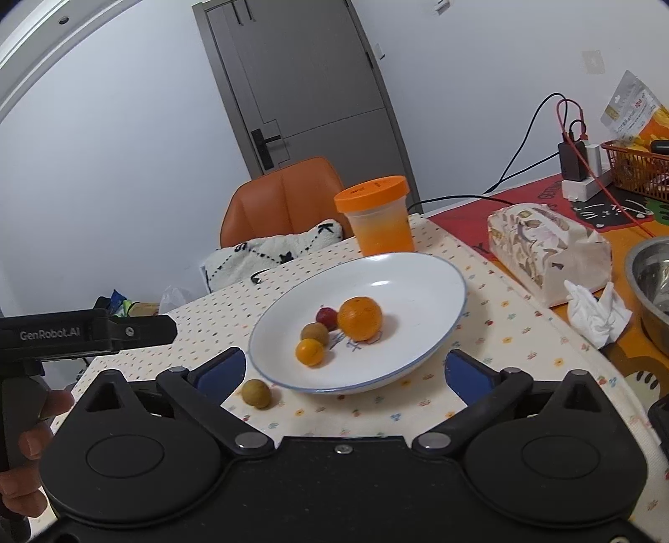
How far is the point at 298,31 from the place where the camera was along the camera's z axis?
1.32 m

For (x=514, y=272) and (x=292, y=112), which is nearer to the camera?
(x=514, y=272)

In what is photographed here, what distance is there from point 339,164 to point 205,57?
39.84 inches

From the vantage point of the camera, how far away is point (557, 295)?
0.723 feet

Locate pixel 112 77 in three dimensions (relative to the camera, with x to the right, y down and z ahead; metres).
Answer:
(-1.364, -1.169, 1.170)

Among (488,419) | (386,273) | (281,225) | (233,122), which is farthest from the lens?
(233,122)

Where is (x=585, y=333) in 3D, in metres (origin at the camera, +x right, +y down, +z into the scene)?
(0.174, 0.042, 0.173)

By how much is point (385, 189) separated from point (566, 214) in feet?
0.93

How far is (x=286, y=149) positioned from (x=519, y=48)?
4.145ft

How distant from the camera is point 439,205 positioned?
155.8cm

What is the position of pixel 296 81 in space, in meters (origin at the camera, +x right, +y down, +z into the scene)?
(-0.252, -1.044, 1.430)

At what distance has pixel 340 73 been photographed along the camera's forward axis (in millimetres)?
1454

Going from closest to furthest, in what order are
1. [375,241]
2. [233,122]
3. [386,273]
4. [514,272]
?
[514,272] → [386,273] → [375,241] → [233,122]

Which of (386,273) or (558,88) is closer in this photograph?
(386,273)

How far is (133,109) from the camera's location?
1288 mm

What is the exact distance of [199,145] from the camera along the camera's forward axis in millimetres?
1465

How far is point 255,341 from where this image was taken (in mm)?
281

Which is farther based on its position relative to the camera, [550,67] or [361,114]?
[361,114]

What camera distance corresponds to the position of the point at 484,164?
101.6 centimetres

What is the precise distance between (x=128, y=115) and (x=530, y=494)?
79.61 inches

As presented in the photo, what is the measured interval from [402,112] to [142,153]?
145.6 cm

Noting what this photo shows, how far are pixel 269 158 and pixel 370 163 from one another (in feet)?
1.83

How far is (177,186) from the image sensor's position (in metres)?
1.52
